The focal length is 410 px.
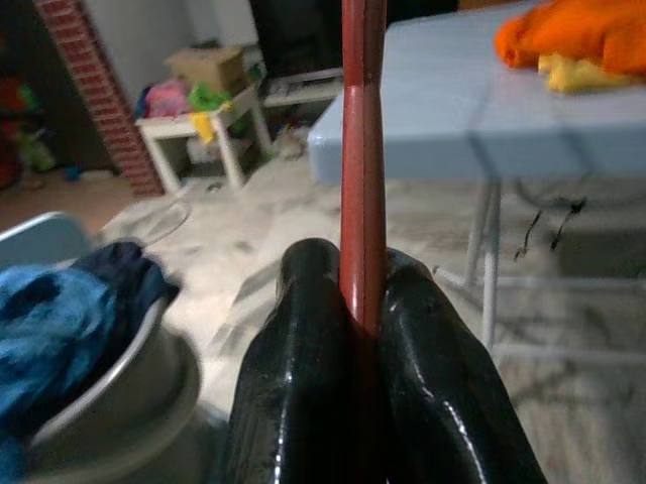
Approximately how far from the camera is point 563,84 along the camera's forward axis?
349mm

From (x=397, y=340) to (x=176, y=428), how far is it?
1.709 feet

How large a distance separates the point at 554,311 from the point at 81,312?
105.8 cm

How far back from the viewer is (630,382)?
34.30 inches

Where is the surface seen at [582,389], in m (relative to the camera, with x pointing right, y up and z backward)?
(0.555, -0.326, -0.877)

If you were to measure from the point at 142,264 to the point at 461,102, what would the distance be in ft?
1.42

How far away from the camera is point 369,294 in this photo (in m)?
0.07

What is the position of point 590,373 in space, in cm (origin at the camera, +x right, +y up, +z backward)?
(58.9, -29.9, -90.1)

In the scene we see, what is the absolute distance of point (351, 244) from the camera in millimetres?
77

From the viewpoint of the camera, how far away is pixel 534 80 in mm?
406

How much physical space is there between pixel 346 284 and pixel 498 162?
287 millimetres

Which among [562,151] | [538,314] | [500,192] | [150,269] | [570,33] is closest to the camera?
[562,151]

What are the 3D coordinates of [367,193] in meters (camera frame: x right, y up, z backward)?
(0.008, 0.009, -0.080)

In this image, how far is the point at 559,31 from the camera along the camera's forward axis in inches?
14.67

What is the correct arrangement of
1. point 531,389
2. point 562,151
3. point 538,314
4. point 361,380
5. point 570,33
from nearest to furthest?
point 361,380, point 562,151, point 570,33, point 531,389, point 538,314

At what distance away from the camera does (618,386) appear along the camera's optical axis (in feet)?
2.85

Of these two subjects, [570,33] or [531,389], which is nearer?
[570,33]

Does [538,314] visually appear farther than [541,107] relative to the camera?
Yes

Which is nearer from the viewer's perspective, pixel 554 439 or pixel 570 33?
pixel 570 33

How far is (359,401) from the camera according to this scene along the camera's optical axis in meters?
0.07

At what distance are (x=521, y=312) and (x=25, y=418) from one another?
3.457ft

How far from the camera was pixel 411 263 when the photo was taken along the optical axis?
0.08 m

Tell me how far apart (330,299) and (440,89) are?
42.0cm
